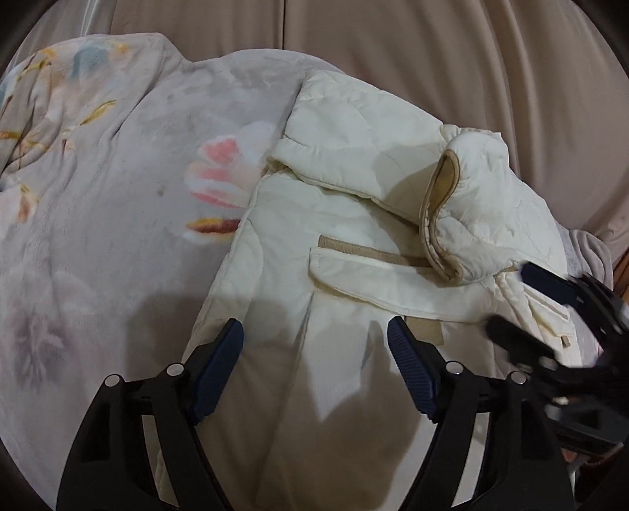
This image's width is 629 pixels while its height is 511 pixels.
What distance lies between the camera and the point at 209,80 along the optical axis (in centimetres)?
25.6

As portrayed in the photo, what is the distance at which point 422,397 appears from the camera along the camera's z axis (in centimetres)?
7.0

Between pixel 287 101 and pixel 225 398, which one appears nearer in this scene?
pixel 225 398

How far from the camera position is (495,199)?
0.16m

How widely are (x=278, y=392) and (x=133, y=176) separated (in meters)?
0.21

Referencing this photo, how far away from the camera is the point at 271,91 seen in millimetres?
265

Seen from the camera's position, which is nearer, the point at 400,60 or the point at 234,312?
the point at 234,312

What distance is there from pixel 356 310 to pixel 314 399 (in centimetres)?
5.6

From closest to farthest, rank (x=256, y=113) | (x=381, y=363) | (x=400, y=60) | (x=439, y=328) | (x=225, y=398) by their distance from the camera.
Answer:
1. (x=225, y=398)
2. (x=381, y=363)
3. (x=439, y=328)
4. (x=256, y=113)
5. (x=400, y=60)

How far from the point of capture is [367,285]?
0.14 meters

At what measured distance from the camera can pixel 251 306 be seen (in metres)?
0.13

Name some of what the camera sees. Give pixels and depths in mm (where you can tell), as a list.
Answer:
- plain beige curtain (452, 58)
- pale grey blanket (118, 220): 145 mm
- cream quilted jacket (354, 283): 143 mm

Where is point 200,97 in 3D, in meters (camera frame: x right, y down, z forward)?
(-0.146, -0.210, 0.239)

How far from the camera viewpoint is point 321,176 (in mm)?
190

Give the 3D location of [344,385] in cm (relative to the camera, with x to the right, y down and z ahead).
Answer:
(1.6, 6.4, 10.9)

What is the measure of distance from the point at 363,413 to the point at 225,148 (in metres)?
0.24

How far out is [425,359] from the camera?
79 mm

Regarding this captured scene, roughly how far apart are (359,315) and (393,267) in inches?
1.86
